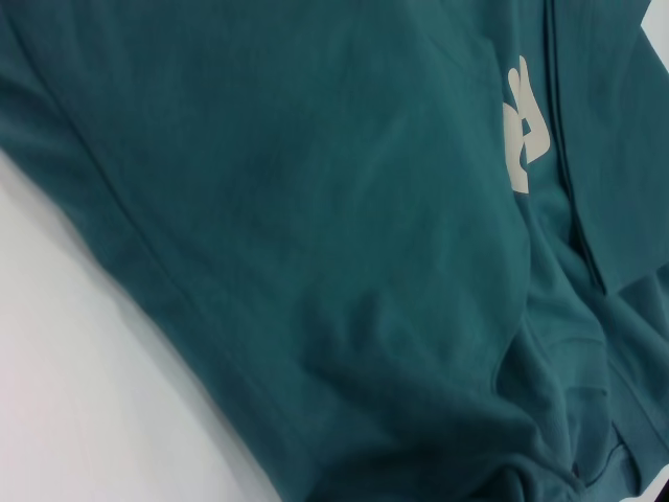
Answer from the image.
1. Give me the range from the camera to the spot at pixel [193, 429].
It's roughly 17.3 centimeters from the lens.
2. Give me the range from the camera to the spot at pixel [249, 96].
It's roughly 17.7 centimeters from the lens.
3. Give me the range from the camera to the spot at pixel [568, 275].
It's roughly 29.4 centimeters from the lens.
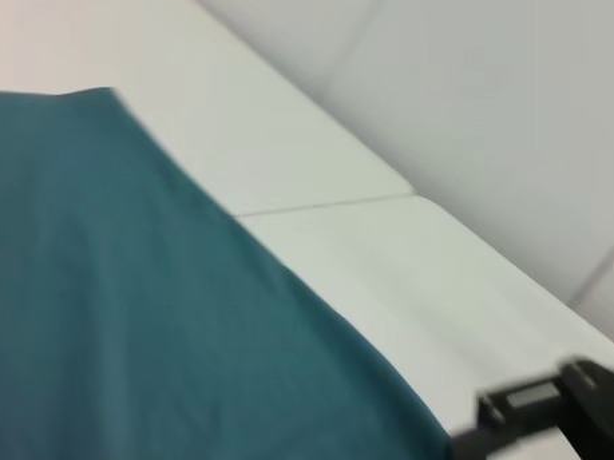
4. Give me the range from the camera to the spot at pixel [343, 423].
It's roughly 44.5 centimeters from the lens.
5. Give me the range from the camera to the spot at pixel [39, 36].
It's roughly 69.6 centimeters from the lens.
6. Give me the range from the camera to the spot at pixel [504, 298].
It's roughly 73.4 centimeters from the lens.
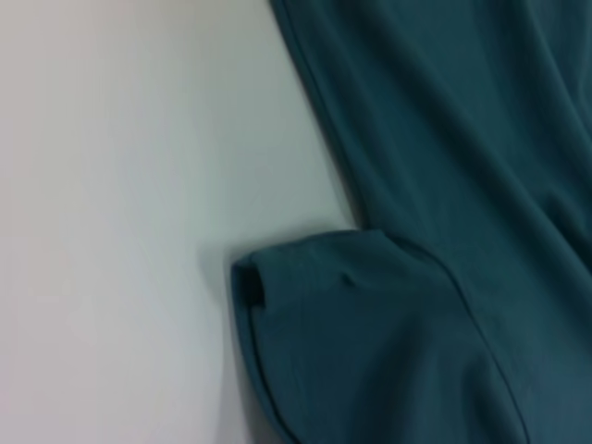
7. Give me the range from the camera to the spot at pixel [429, 40].
It's roughly 26.1 centimeters from the lens.
8. Give me the range from the camera to the spot at pixel [250, 156].
It's roughly 19.9 centimeters from the lens.
9. Give me the range from the camera to the spot at pixel [162, 16].
It's roughly 18.9 centimeters from the lens.
